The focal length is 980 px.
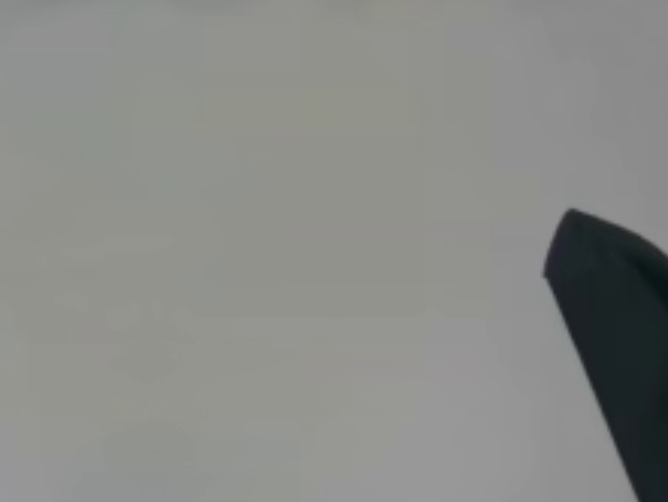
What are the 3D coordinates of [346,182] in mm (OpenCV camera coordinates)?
(3, -25, 368)

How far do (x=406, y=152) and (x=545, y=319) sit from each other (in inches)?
3.59

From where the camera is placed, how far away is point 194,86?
0.41 metres

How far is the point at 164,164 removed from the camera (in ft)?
1.19

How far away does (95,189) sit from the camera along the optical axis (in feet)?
1.14

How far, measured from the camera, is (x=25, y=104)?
0.38m

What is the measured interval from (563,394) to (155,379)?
0.388 ft

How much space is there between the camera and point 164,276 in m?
0.32

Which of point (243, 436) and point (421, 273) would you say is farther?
point (421, 273)

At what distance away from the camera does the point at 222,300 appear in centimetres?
31.4

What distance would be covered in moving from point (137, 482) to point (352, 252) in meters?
0.12

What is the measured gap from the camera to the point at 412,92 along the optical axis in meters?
0.42

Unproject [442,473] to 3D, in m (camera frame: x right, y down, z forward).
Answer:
(0.028, 0.060, 0.277)

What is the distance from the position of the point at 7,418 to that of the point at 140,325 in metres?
0.05

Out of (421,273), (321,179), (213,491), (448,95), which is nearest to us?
(213,491)

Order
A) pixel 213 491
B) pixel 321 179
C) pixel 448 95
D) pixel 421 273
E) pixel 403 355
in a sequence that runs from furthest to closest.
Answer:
1. pixel 448 95
2. pixel 321 179
3. pixel 421 273
4. pixel 403 355
5. pixel 213 491

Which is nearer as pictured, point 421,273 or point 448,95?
point 421,273

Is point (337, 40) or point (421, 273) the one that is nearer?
point (421, 273)

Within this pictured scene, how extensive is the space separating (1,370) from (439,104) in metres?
0.22

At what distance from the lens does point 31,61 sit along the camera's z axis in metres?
0.40

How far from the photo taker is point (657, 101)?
0.43 m

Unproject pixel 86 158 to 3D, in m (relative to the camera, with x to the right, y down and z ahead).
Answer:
(-0.093, -0.035, 0.359)

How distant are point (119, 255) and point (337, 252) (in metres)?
0.07
